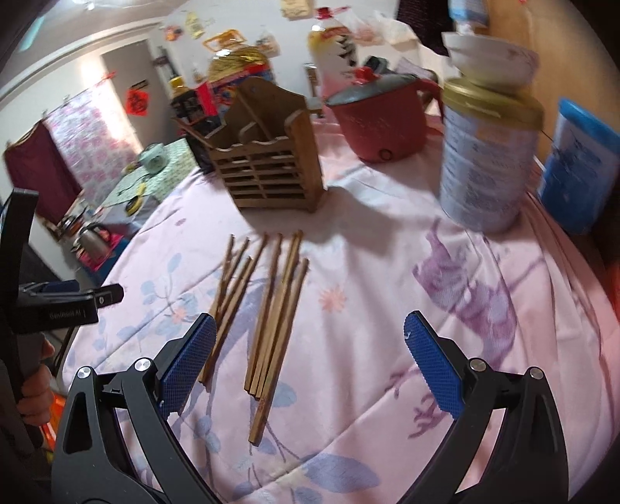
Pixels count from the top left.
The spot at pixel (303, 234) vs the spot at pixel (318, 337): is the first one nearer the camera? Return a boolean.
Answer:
false
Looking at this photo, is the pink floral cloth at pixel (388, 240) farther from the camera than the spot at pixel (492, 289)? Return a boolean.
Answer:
true
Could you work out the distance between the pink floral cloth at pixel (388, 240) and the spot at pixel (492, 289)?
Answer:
139 millimetres
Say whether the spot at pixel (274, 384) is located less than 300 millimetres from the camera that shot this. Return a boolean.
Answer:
true
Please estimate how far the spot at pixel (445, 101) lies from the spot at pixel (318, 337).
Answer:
287 millimetres
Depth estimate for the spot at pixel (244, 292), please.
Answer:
276 millimetres
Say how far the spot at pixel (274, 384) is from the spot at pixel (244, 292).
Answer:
119 millimetres
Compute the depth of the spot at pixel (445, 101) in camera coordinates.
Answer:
197 millimetres
